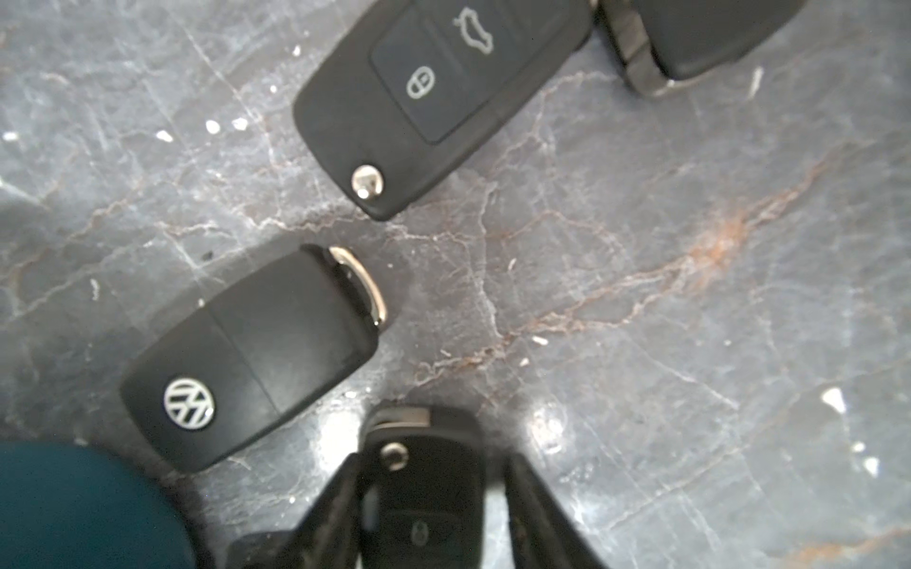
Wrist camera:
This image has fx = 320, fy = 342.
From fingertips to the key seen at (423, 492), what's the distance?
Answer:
16 mm
